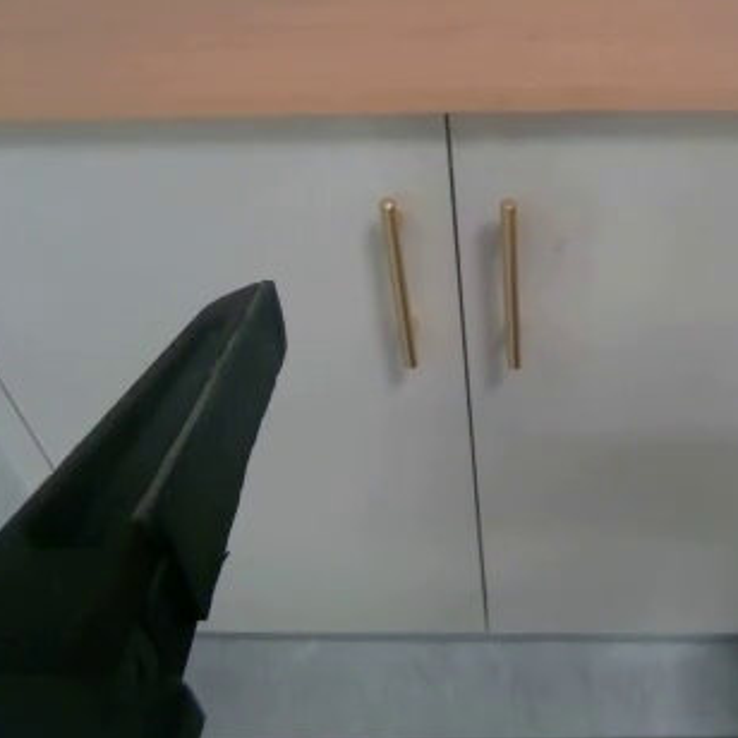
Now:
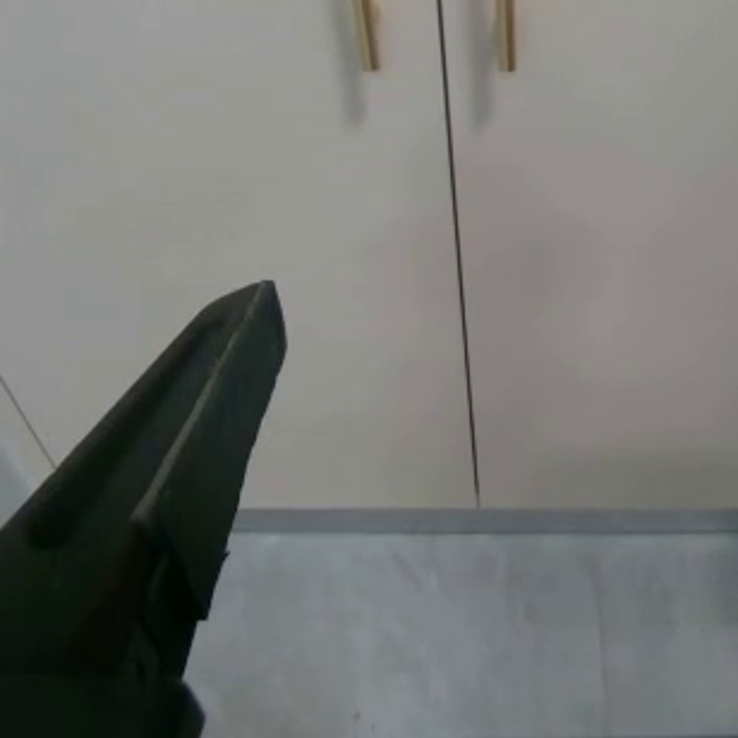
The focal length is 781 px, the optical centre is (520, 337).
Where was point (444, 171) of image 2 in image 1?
[464, 415]
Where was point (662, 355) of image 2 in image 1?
[639, 529]
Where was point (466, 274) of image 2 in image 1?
[480, 478]
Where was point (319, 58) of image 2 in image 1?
[369, 348]
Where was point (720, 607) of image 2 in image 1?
[691, 709]
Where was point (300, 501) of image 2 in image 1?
[339, 627]
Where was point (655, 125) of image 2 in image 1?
[629, 387]
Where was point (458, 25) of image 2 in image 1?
[476, 328]
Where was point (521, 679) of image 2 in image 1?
out of view
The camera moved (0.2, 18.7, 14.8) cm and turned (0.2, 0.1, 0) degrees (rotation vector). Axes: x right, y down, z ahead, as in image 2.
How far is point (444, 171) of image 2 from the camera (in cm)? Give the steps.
Match in image 1: (464, 415)
Lens distortion: small
With the camera's turn undone = (464, 415) rotated by (-0.2, -0.1, 0) degrees = (463, 418)
Shift in y = 418 - 171 = 247 px
Pixels from centre = 418 - 337 = 81 px
Depth = (focal length * move down - pixels from centre * move ahead) / shift = (781 * 18.7 - 81 * 14.8) / 247 = (14604.7 - 1198.8) / 247 = 13405.9 / 247 = 54.3 cm
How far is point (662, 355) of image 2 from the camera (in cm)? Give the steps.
Match in image 1: (639, 529)
Lens distortion: small
With the camera's turn undone = (639, 529) rotated by (-0.2, -0.1, 0) degrees = (638, 532)
Shift in y = 532 - 355 = 177 px
Pixels from centre = 532 - 337 = 195 px
Depth = (focal length * move down - pixels from centre * move ahead) / shift = (781 * 18.7 - 195 * 14.8) / 177 = (14604.7 - 2886) / 177 = 11718.7 / 177 = 66.2 cm
